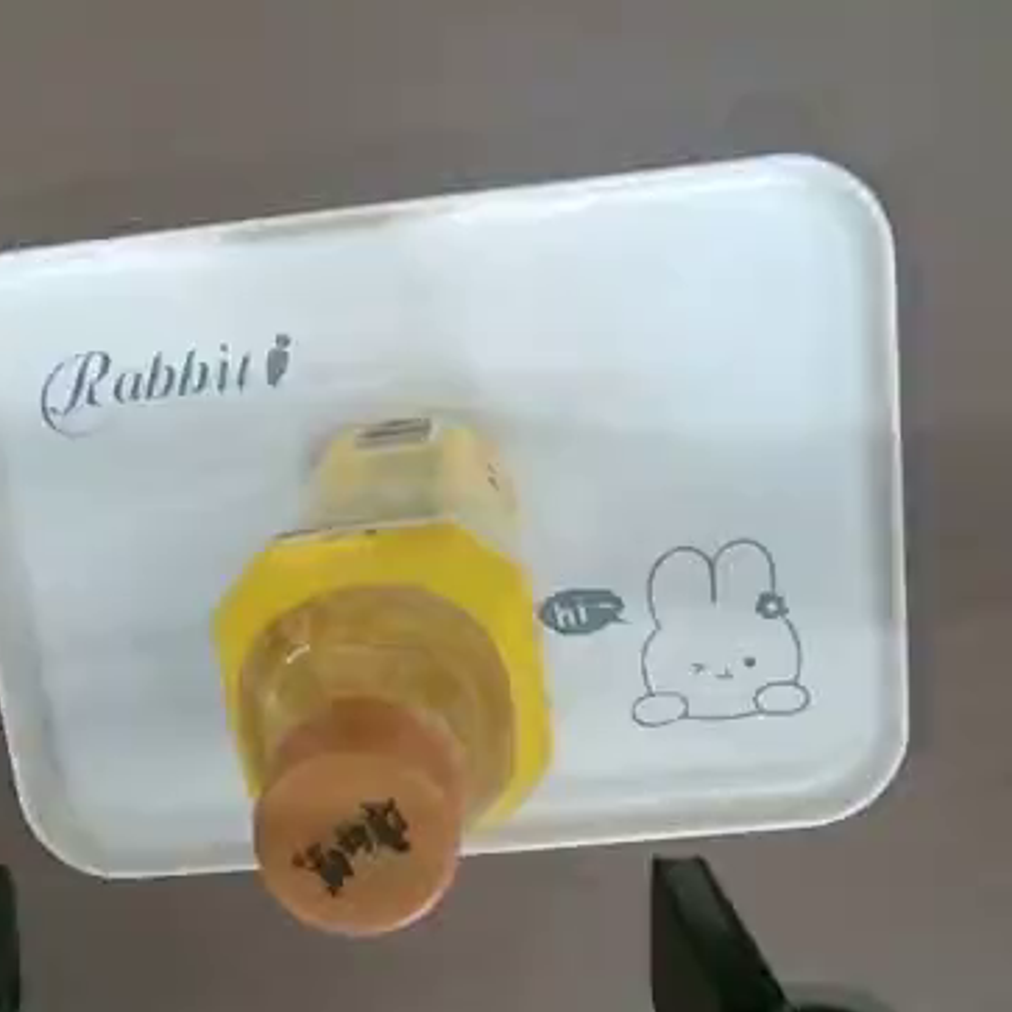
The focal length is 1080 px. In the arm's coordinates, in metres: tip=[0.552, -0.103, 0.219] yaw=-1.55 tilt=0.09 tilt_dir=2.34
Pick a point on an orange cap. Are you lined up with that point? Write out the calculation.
Orange cap: at (358, 851)
Spot straight below the gripper: (343, 867)
Offset right in the image ≈ 0.002 m
Offset up in the image ≈ 0.006 m
Image right, in the arm's axes = (cos(yaw), sin(yaw)) = (cos(-1.55), sin(-1.55)) = (0.021, -1.000)
Image up, in the arm's axes = (-sin(yaw), cos(yaw)) = (1.000, 0.021)
Move = offset right × image right + offset up × image up = 0.002 × (0.021, -1.000) + 0.006 × (1.000, 0.021) = (0.006, -0.002) m
Target = tip + move = (0.552, -0.103) + (0.006, -0.002) = (0.558, -0.105) m
Length of the move = √(0.006² + (-0.002)²) = 0.006 m
Lined up (within 0.02 m)? 0.006 < 0.02, so yes
